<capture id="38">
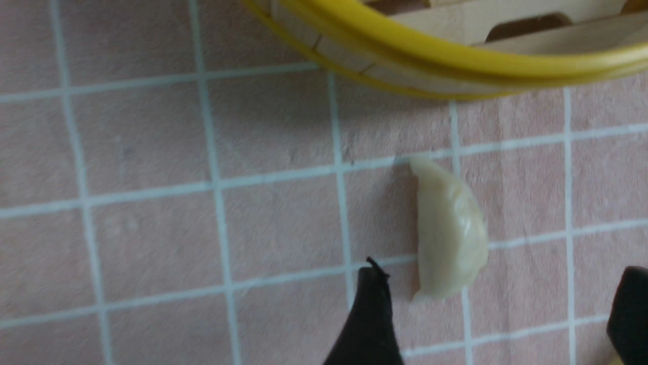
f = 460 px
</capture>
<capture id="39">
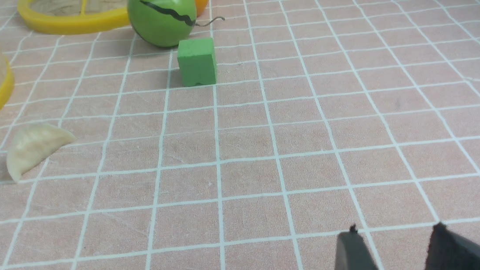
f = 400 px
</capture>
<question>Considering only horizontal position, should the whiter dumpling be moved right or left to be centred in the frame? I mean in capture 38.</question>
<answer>left</answer>
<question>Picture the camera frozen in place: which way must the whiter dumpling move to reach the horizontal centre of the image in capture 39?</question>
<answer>right</answer>
